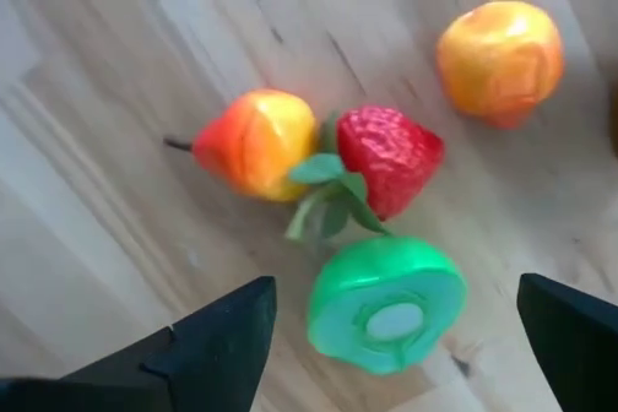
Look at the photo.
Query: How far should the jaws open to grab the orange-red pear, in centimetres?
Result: Approx. 2.9 centimetres.
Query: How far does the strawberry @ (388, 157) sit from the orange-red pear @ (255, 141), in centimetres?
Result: Approx. 3.3 centimetres.
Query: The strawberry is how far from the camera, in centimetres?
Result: Approx. 10.0 centimetres.
